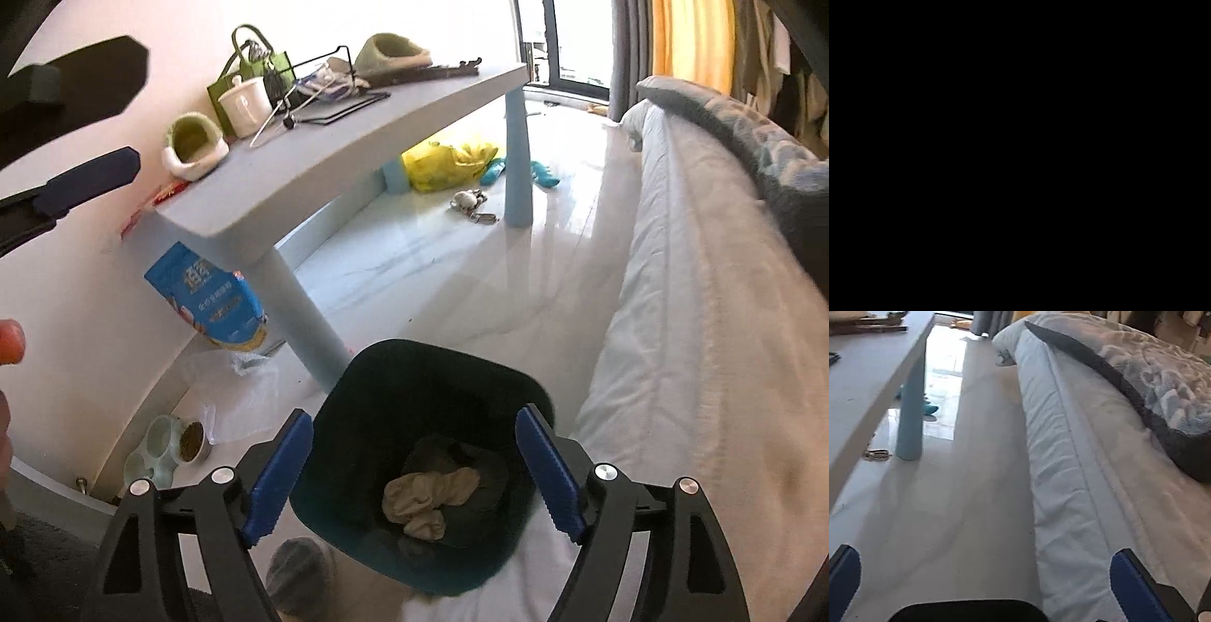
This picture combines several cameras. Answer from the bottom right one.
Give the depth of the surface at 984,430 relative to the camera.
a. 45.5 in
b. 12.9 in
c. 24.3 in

a. 45.5 in

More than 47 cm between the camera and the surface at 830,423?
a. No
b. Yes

a. No

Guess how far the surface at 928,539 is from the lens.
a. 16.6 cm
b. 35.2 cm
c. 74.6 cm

c. 74.6 cm

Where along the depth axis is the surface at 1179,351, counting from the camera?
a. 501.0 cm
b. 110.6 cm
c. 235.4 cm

b. 110.6 cm

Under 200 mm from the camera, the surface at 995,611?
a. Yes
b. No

b. No

